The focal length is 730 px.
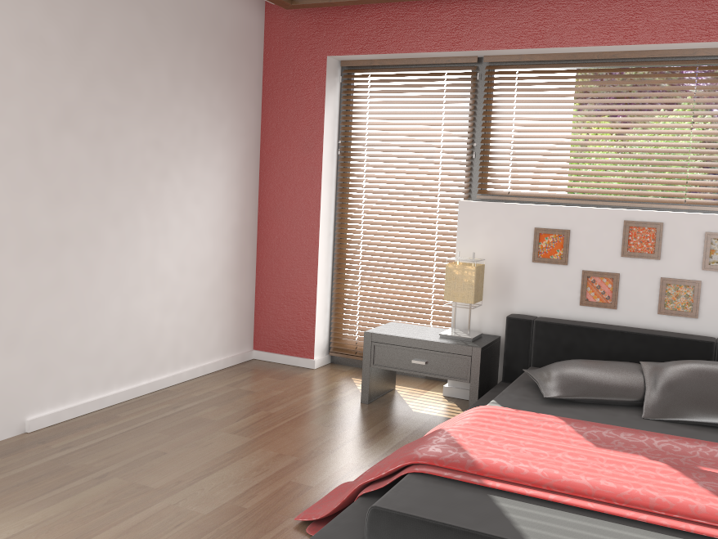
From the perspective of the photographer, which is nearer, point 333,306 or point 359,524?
point 359,524

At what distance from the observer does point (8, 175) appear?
3292 mm

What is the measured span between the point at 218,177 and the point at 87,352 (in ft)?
4.69

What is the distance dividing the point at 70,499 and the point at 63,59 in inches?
80.1

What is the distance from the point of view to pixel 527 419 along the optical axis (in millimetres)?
2938

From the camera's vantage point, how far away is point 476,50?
14.2 ft

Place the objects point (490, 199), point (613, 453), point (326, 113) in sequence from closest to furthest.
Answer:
point (613, 453) < point (490, 199) < point (326, 113)

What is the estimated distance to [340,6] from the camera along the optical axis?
470 cm

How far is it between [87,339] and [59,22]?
1.58 metres

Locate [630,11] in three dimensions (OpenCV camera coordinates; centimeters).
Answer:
(149, -141, 393)

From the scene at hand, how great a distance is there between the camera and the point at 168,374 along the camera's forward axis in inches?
173

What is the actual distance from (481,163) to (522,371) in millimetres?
1345

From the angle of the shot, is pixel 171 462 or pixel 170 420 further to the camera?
pixel 170 420

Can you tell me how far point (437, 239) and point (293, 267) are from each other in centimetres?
103

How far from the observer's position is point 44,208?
137 inches

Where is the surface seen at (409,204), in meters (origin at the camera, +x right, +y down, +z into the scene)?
(0.33, -0.43, 4.78)

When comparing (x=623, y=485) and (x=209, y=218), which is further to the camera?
(x=209, y=218)

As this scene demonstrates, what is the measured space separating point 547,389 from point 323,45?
2.72 m

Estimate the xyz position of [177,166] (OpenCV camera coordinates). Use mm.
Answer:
(-1075, -609, 4299)

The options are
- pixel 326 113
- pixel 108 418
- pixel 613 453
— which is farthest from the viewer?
pixel 326 113

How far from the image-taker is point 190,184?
174 inches

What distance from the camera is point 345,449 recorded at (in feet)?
11.4

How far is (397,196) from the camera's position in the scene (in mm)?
4828
